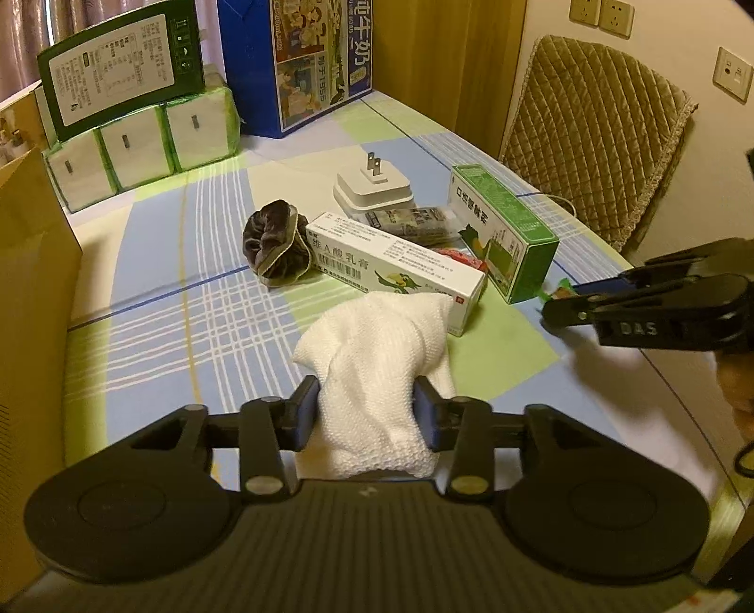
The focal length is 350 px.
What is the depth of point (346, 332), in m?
0.15
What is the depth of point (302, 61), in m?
0.40
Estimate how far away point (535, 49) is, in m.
0.63
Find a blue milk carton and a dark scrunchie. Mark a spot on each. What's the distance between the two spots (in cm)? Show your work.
Blue milk carton: at (311, 57), depth ≈ 41.3 cm
Dark scrunchie: at (276, 250), depth ≈ 23.4 cm
Gap across the image ≈ 31.2 cm
Depth gap = 41.3 - 23.4 = 17.9 cm
Straight-line distance = √(gap across the image² + depth gap²) = √(31.2² + 17.9²) = 36.0 cm
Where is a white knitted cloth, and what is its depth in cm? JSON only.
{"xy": [377, 340], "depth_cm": 15.3}
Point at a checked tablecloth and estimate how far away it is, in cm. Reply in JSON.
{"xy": [189, 307], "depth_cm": 24.0}
